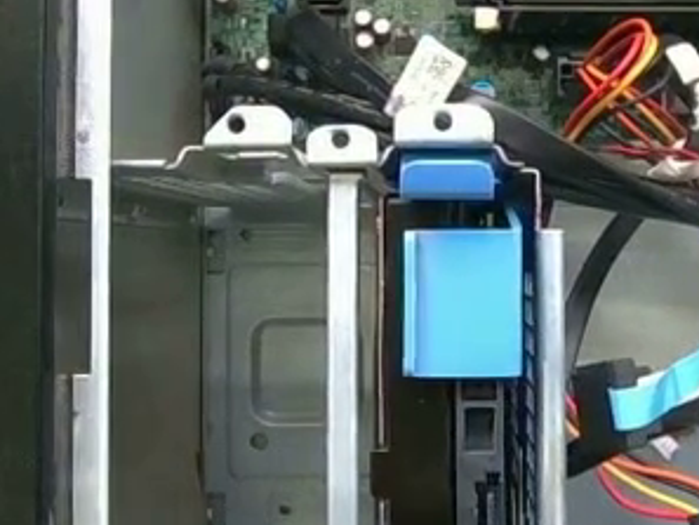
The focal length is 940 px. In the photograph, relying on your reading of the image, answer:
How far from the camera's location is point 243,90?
270mm

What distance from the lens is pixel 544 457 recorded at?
173 millimetres

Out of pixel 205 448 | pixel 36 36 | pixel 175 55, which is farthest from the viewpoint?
pixel 205 448

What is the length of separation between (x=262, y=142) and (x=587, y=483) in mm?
204

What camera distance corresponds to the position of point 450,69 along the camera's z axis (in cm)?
22.7

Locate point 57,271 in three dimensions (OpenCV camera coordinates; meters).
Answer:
(-0.046, 0.001, 0.157)

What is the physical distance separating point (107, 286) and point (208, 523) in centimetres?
17.9

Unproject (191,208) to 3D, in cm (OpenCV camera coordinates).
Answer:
(-4.9, -1.7, 30.2)

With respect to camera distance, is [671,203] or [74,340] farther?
[671,203]

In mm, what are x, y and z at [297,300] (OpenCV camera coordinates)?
(-17, 13, 323)

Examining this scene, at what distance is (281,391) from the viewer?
324 millimetres

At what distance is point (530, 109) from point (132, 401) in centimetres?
15.1

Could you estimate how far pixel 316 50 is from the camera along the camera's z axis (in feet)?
0.839

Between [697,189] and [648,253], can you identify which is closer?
[697,189]

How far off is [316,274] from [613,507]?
129 millimetres

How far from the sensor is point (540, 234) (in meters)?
0.172

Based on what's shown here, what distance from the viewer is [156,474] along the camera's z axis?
0.260m

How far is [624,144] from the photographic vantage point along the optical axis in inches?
9.84

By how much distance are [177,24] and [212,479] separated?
151mm

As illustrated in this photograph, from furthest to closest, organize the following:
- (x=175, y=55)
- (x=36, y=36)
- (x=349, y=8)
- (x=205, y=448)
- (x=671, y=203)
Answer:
(x=205, y=448) → (x=349, y=8) → (x=175, y=55) → (x=671, y=203) → (x=36, y=36)

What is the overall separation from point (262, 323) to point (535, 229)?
167 mm

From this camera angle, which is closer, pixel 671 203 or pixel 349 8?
pixel 671 203

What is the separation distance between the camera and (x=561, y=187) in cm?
23.8
